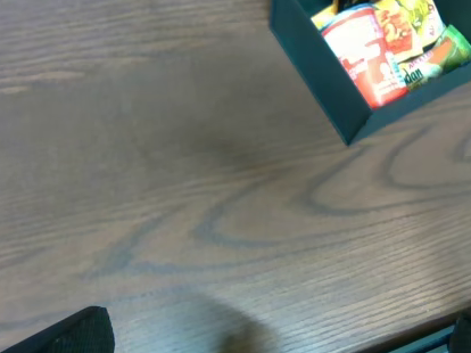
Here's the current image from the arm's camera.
**Question:** From the camera's view, which way should the gripper move to reach the green packet near 452,52: left or right?
**Answer:** Right.

**Question:** In the camera's view, would moving the gripper a little to the left bring it sideways nearer to the green packet near 452,52?
**Answer:** No.

